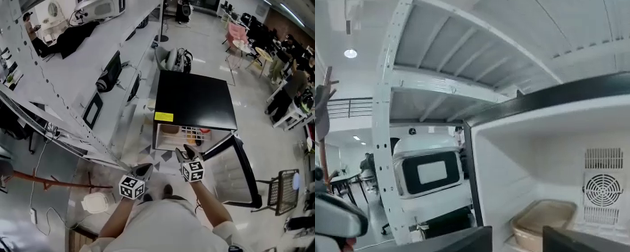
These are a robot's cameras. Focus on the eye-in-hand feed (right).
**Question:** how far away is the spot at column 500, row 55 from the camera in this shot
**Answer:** 38.2 inches.

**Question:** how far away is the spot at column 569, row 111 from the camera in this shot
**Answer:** 4.4 inches.

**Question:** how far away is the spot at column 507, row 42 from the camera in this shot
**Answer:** 31.9 inches.

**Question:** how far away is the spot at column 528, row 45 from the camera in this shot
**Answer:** 75.8 inches.

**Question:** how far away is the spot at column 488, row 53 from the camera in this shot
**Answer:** 37.4 inches.

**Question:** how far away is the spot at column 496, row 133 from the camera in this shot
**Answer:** 9.0 inches.

